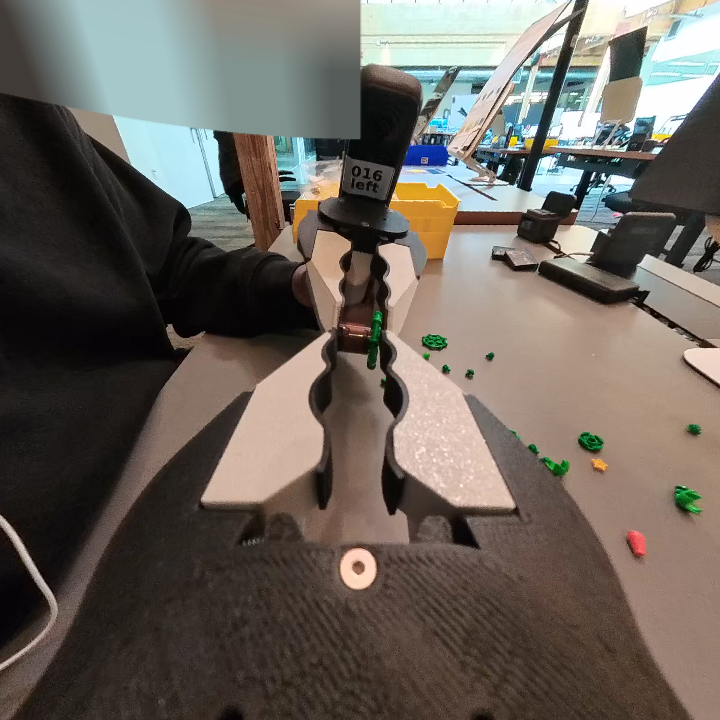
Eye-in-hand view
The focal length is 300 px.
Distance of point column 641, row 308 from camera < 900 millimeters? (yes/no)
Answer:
yes
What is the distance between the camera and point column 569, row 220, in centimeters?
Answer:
Close to 79.2 centimeters.
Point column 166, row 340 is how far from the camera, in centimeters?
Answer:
That's 33.9 centimeters.
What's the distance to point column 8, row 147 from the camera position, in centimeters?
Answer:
I'd estimate 21.1 centimeters.
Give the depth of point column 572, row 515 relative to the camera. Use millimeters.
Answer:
It's roughly 62 millimeters from the lens.
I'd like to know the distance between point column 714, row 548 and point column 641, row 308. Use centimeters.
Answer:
approx 37.5 centimeters
